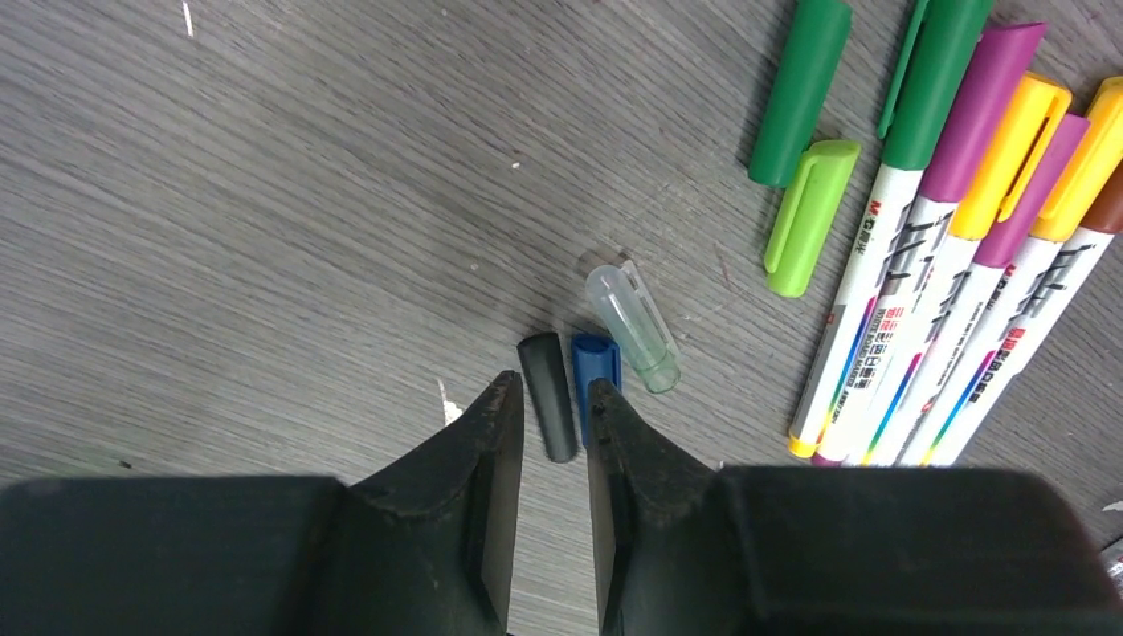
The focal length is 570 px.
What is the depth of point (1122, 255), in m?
0.173
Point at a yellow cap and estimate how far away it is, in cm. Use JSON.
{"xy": [1038, 105], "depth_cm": 13.4}
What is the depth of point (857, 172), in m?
0.151
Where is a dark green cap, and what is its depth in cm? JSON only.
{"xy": [820, 27], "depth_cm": 12.2}
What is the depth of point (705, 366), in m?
0.181
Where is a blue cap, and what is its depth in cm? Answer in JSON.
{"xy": [595, 347], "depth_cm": 16.4}
